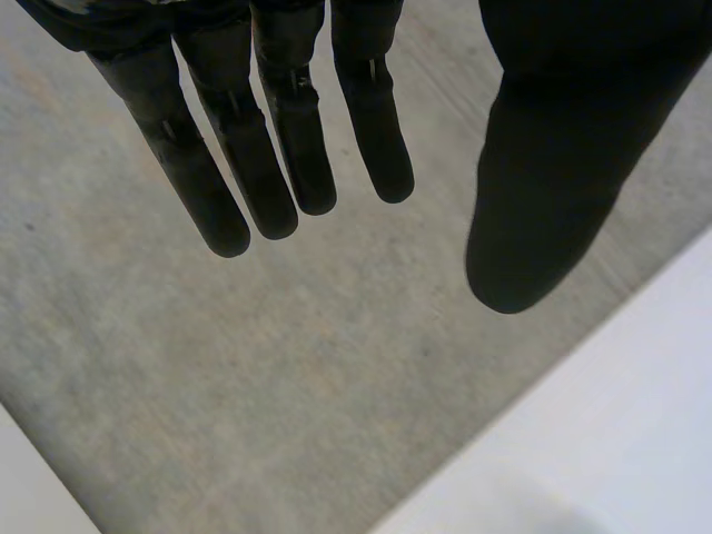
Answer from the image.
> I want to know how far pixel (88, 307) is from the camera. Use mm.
approx. 451 mm
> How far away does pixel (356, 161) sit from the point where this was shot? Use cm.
approx. 47.1 cm
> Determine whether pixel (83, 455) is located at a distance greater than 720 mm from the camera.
no
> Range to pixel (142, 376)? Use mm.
approx. 448 mm
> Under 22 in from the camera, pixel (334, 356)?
yes
